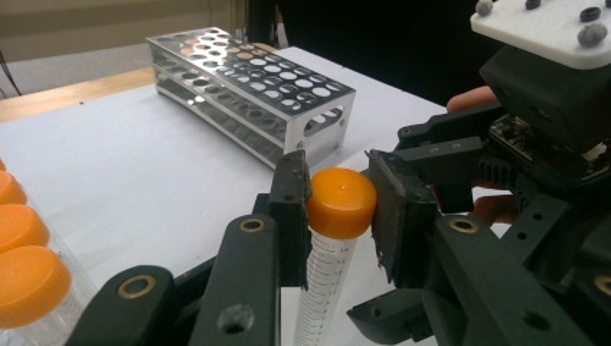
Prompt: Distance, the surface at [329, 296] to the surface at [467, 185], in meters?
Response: 0.102 metres

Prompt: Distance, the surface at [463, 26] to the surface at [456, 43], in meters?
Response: 0.053 metres

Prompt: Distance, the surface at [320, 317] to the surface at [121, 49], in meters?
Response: 2.718 metres

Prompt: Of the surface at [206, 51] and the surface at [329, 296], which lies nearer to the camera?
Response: the surface at [329, 296]

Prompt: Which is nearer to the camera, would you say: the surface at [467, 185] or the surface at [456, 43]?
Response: the surface at [467, 185]

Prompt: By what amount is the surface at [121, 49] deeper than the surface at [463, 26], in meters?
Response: 1.321 metres

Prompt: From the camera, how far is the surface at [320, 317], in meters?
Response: 0.127 metres

